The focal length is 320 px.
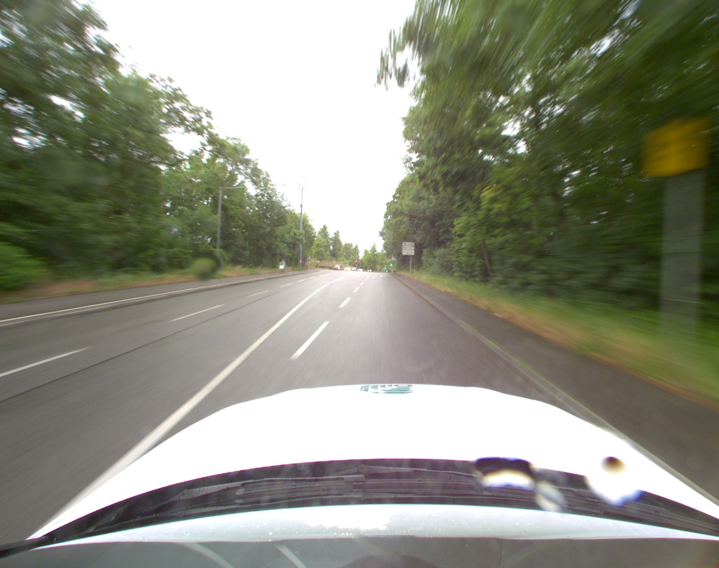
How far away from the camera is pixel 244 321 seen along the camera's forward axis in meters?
8.61

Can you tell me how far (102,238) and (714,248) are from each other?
21649 mm

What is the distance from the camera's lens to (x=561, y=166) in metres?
5.29

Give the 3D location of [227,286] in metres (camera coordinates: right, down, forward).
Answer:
(-7.92, 0.11, 20.38)

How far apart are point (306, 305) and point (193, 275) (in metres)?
15.0

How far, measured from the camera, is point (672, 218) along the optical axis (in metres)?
5.54

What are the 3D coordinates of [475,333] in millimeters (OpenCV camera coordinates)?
(2351, 980, 6441)

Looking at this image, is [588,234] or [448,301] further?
[448,301]

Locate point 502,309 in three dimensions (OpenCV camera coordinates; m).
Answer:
(3.90, 0.67, 8.66)

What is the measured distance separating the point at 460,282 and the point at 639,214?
35.1ft

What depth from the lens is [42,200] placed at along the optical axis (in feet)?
45.8

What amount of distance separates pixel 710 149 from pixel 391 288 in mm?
14478

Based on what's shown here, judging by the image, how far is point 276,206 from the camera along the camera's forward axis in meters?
40.5

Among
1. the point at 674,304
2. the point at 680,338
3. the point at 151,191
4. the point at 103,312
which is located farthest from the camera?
the point at 151,191

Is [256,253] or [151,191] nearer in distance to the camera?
[151,191]

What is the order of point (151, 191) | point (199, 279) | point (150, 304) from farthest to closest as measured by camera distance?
point (199, 279) > point (151, 191) > point (150, 304)

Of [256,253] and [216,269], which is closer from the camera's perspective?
[216,269]

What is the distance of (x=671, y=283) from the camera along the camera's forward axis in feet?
18.2

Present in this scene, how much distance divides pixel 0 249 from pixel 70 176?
427cm

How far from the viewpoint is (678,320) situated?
17.0ft

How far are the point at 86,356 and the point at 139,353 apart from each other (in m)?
0.73

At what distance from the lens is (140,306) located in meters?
12.2

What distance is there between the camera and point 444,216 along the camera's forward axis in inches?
1178
